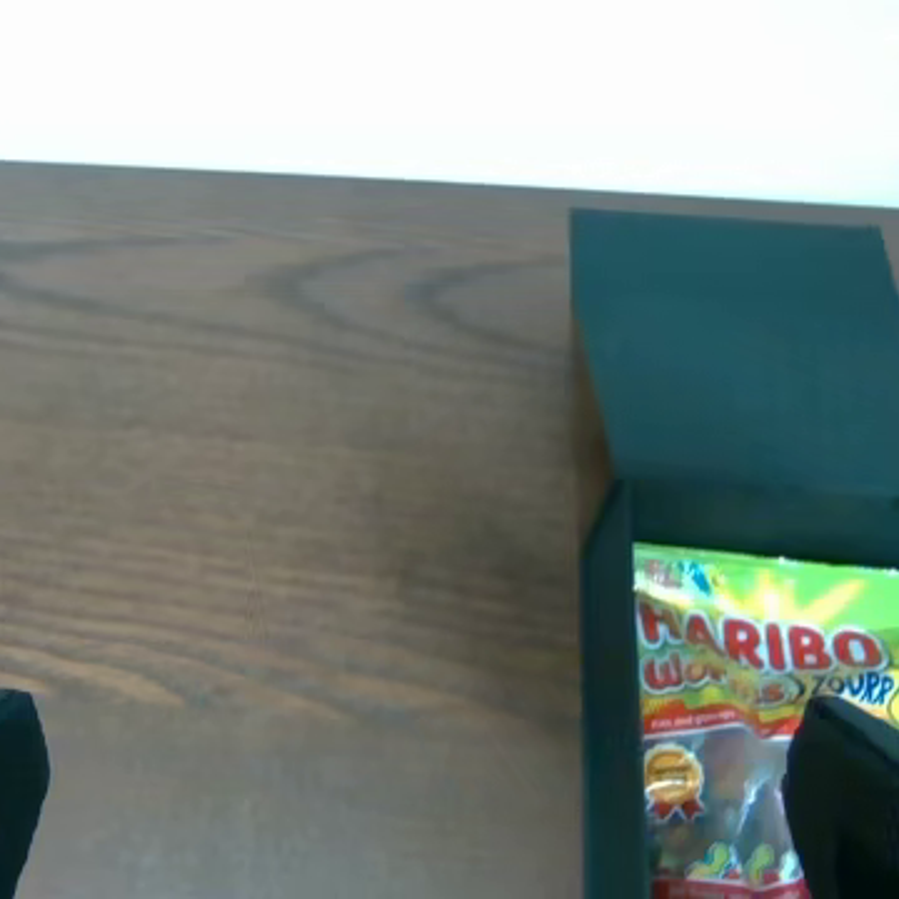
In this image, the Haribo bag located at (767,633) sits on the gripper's right.
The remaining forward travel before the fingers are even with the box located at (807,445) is 25 cm.
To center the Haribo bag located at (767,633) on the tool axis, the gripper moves 16 cm right and 16 cm down.
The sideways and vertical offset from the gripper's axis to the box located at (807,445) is 17 cm right and 8 cm down.
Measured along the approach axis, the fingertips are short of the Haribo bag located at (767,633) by 22 cm.
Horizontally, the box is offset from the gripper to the right.
